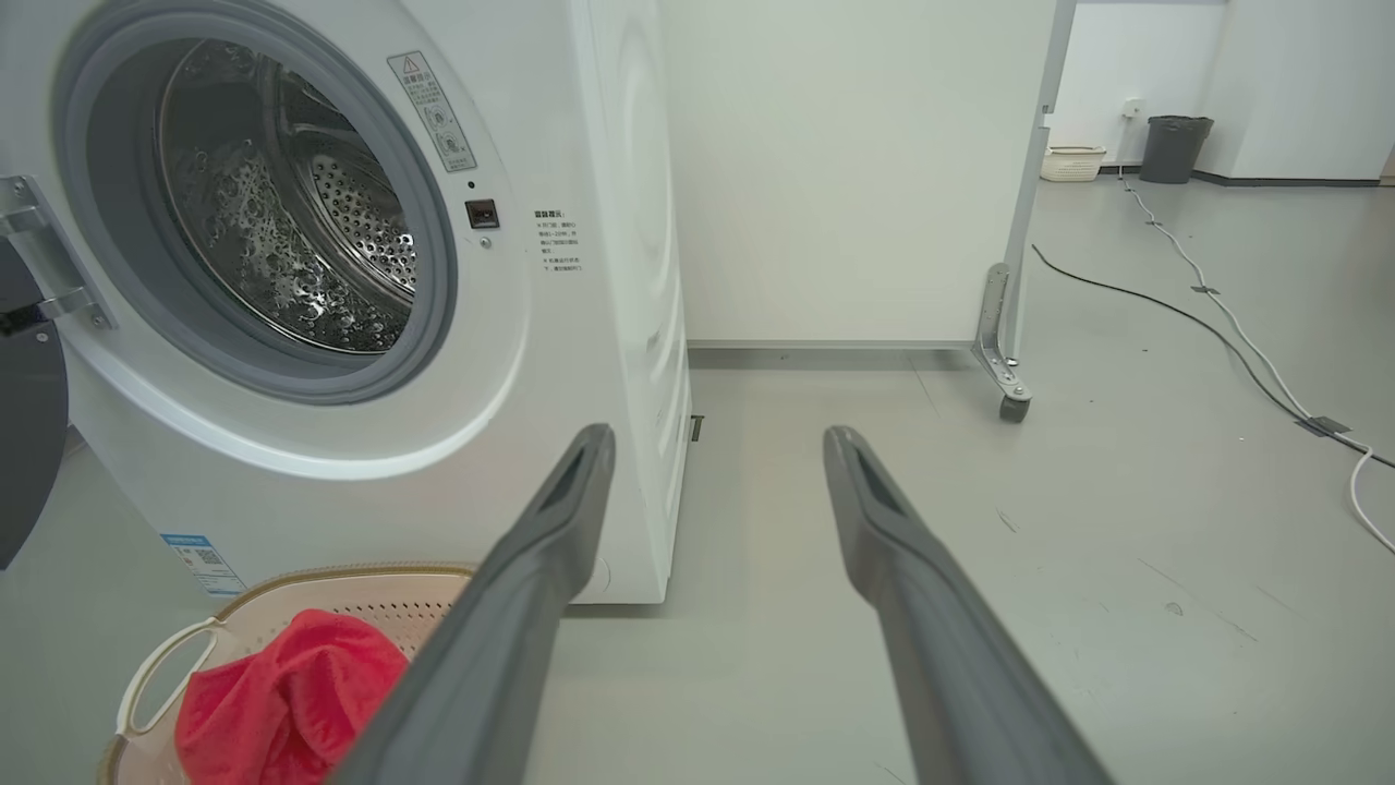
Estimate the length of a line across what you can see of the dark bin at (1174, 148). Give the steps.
Physical size ≈ 21.3 cm
Edge pixels: (1147, 144), (1198, 153)
Size in pixels = √((1198 - 1147)² + (153 - 144)²) = 52 px
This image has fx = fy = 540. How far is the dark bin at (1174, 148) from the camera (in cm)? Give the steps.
Depth = focal length × physical size / size in pixels = 540 × 21.3 / 52 = 221.2 cm
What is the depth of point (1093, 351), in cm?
110.2
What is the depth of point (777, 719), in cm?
51.2
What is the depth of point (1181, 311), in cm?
123.2
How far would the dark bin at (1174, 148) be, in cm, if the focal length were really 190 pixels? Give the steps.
Depth = focal length × physical size / size in pixels = 190 × 21.3 / 52 = 77.8 cm
